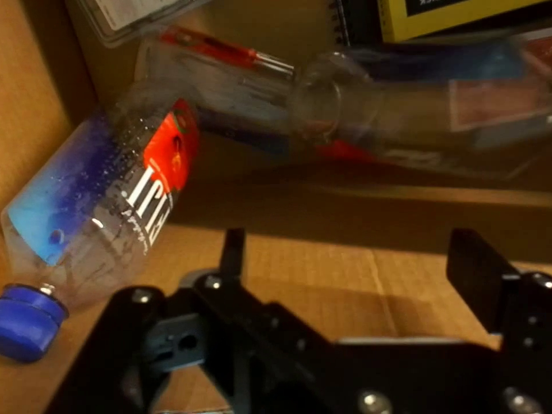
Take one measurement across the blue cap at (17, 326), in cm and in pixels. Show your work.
True size ≈ 3.1 cm
Opposite edges: (1, 354), (39, 291)
Size in pixels = √((39 − 1)² + (354 − 291)²) = 74 px
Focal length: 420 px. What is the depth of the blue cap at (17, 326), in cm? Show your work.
Distance from the camera = focal length × true size ÷ size in pixels = 420 × 3.1 ÷ 74 = 17.6 cm
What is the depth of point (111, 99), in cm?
35.5
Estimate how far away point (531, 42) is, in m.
0.309
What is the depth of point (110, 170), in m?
0.217
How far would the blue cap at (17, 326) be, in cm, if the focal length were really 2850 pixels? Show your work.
Distance from the camera = focal length × true size ÷ size in pixels = 2850 × 3.1 ÷ 74 = 119.4 cm
